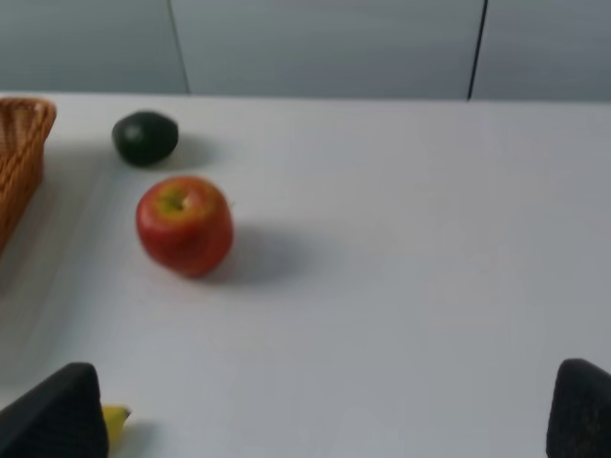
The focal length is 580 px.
How far is the point at (310, 260) from where the picture was taken?
[A] 3.028 m
[B] 0.908 m
[C] 0.497 m
[D] 1.659 m
C
Is the point at (512, 249) further away from the camera than the point at (279, 393)?
[A] No
[B] Yes
B
Which one is closer to the lens, the point at (70, 53) or the point at (471, 419), in this image?
[A] the point at (471, 419)
[B] the point at (70, 53)
A
Tell me if the point at (219, 72) is beyond 1 m from the camera.
[A] No
[B] Yes
A
What's the z-distance of the point at (486, 445) from the camera?
[A] 0.763 m
[B] 0.388 m
B
